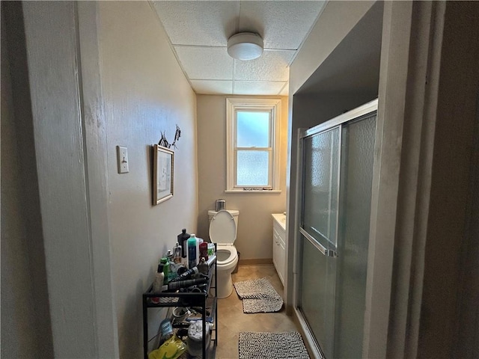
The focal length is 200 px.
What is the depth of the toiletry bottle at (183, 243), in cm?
143.4
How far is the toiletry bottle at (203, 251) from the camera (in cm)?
152.4
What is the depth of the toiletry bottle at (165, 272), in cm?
118.7
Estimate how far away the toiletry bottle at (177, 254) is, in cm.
137.6
